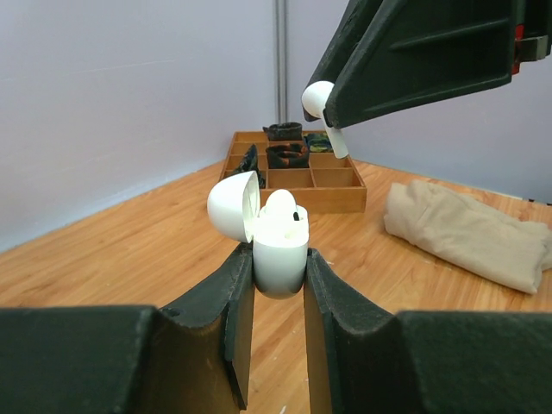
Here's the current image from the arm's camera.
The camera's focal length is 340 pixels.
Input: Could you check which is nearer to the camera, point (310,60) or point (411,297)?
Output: Point (411,297)
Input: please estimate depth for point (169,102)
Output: 70.7 cm
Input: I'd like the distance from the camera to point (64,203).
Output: 60.0 cm
